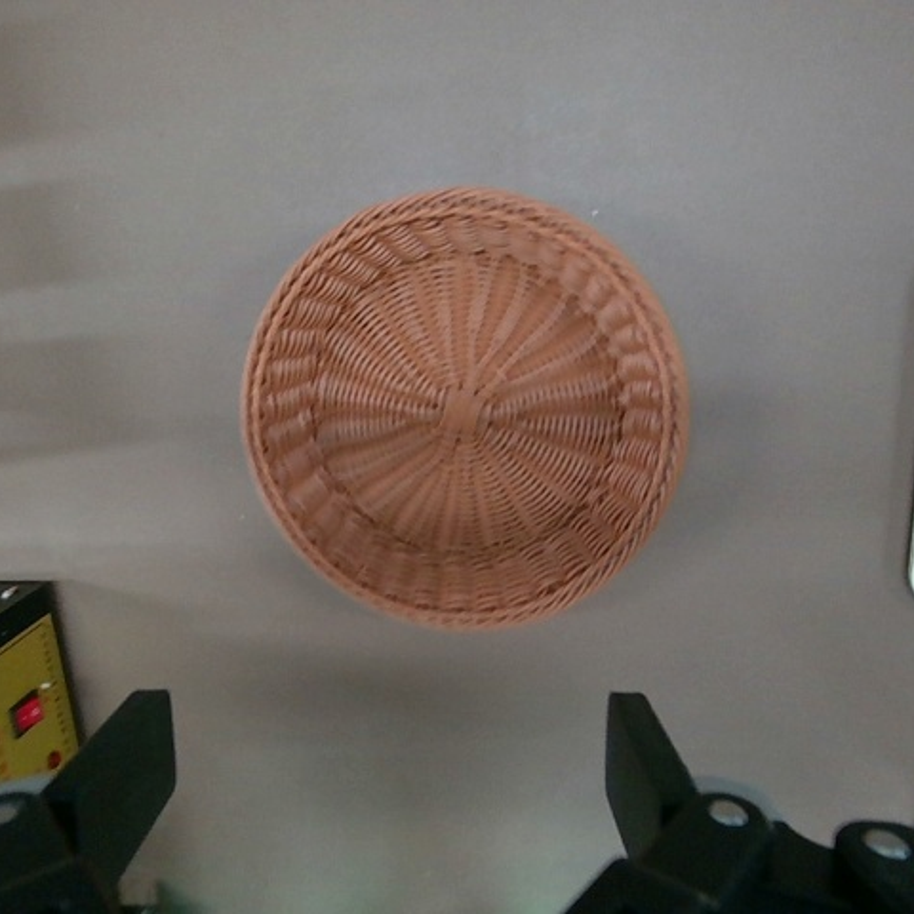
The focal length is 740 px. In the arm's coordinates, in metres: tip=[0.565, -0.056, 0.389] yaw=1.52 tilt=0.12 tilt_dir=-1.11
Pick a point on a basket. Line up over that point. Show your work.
Basket: at (465, 429)
Where the gripper would land: (486, 422)
Offset right in the picture: about -0.015 m
Offset up in the picture: about -0.005 m
Picture right, in the arm's axes = (cos(yaw), sin(yaw)) = (cos(1.52), sin(1.52)) = (0.051, 0.999)
Picture up, in the arm's axes = (-sin(yaw), cos(yaw)) = (-0.999, 0.051)
Move = offset right * picture right + offset up * picture up = -0.015 * (0.051, 0.999) + (-0.005) * (-0.999, 0.051) = (0.004, -0.015) m
New position = tip + move = (0.565, -0.056) + (0.004, -0.015) = (0.569, -0.071) m
Length of the move = sqrt(0.004^2 + (-0.015)^2) = 0.016 m
Lined up to begin with (within 0.02 m)? 0.016 < 0.02, so yes
